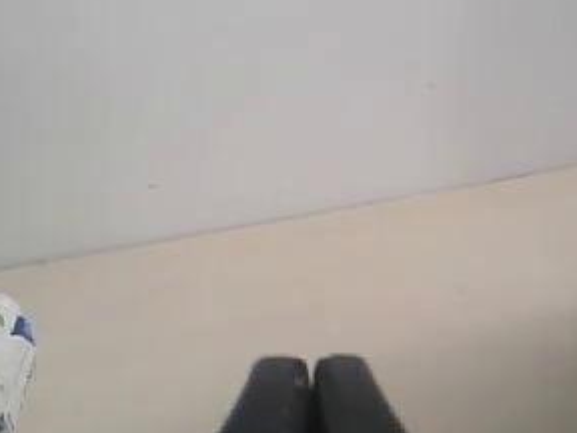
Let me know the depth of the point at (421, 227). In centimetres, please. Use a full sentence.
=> Measured from the camera, the point at (421, 227) is 63.7 centimeters away.
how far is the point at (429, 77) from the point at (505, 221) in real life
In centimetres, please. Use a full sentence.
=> Between the point at (505, 221) and the point at (429, 77), the distance is 11.0 centimeters.
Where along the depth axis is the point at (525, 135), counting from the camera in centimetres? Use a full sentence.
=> From the lens, the point at (525, 135) is about 68.0 centimeters away.
